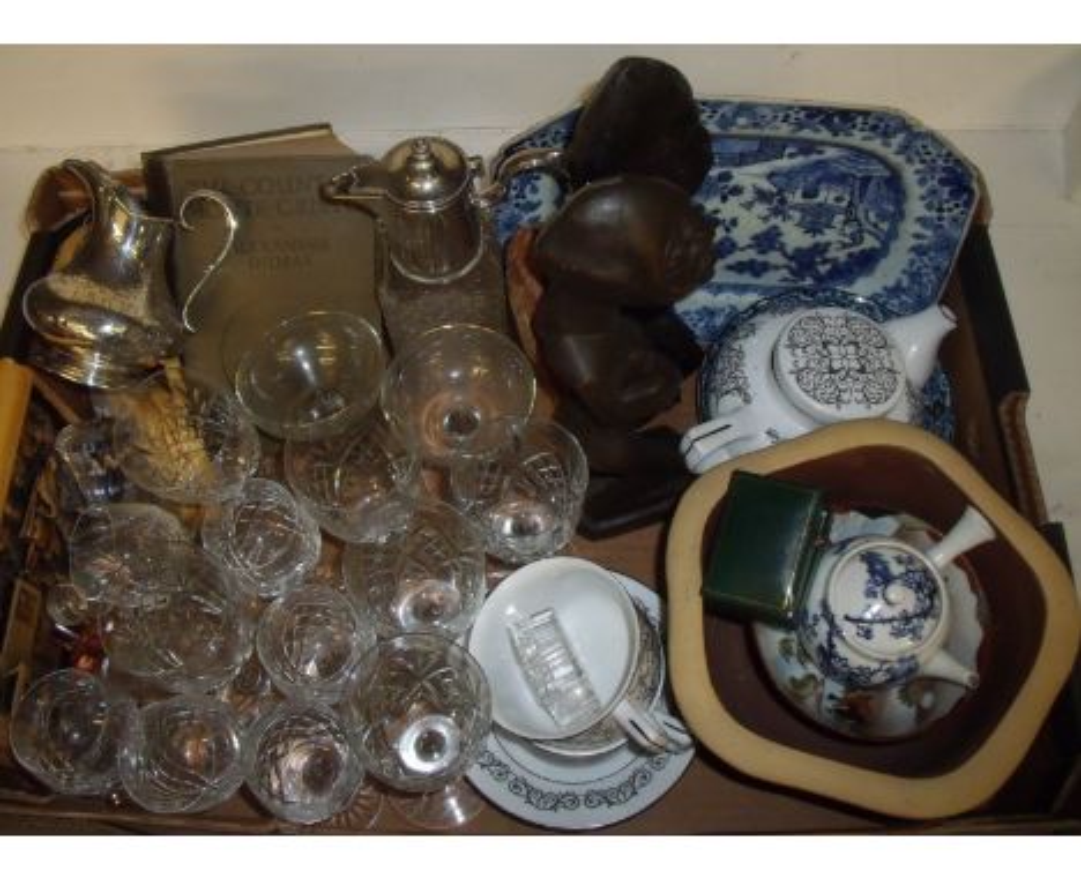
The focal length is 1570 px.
Less than 20in between the lens and the ceramic plate at (802, 206)?
=> no
How far is the hardback book at (266, 238) away from the ceramic plate at (802, 206), in inches?
=> 14.4
Depth of the silver coffee pot at (426, 204) from the viewer, in inches?
=> 37.6
Guess how far the white ceramic cup at (590, 645) is from the lens. In inches, please.
=> 40.1
Find the depth of the silver plated jug. In inches, please.
=> 39.7
camera to the hardback book distance pls
In inches, please.
=> 42.0
Where along the depth axis is the surface at (911, 331), counting from the camera, in inches?
=> 40.2
